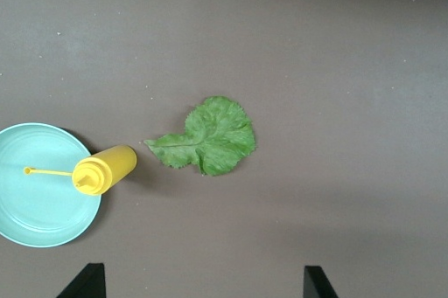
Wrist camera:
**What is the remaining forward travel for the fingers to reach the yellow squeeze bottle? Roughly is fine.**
10 inches

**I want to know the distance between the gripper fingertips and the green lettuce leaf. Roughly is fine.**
15 inches

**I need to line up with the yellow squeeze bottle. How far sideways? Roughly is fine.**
left 6 inches

